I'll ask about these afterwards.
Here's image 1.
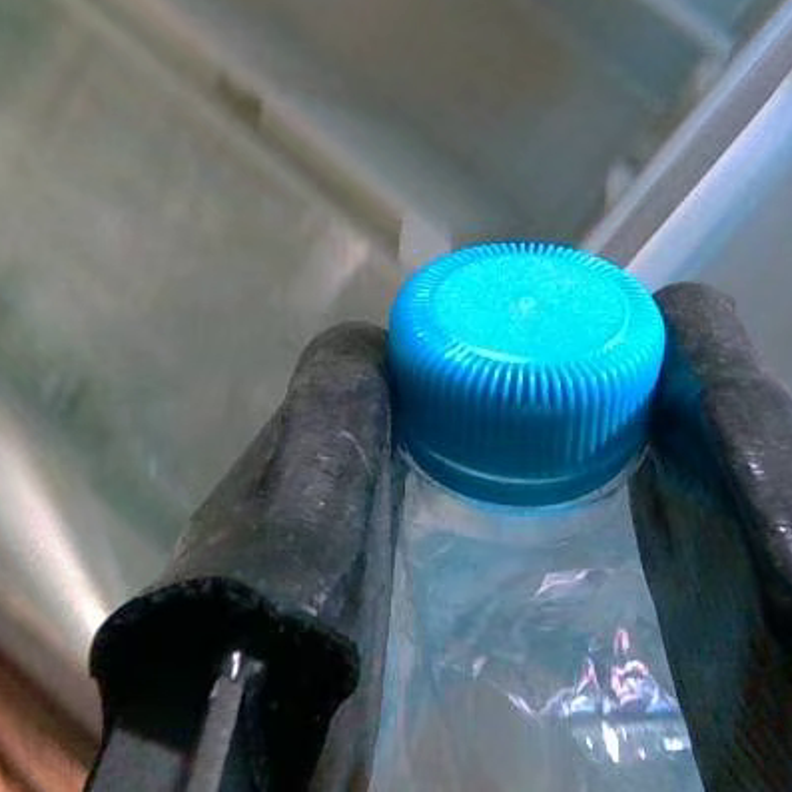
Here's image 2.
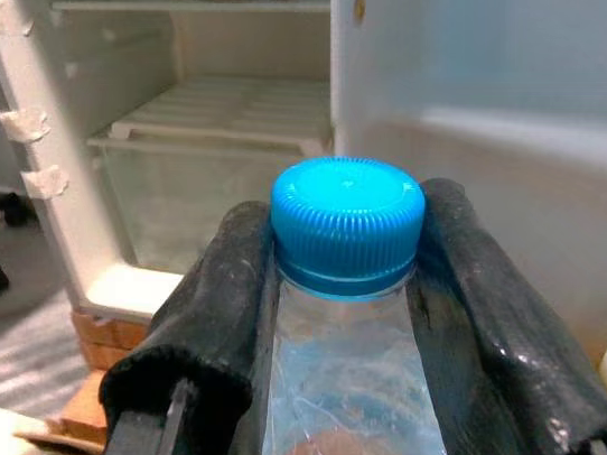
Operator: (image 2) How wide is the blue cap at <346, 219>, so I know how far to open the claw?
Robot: In reality, the blue cap at <346, 219> is 2.7 centimeters wide.
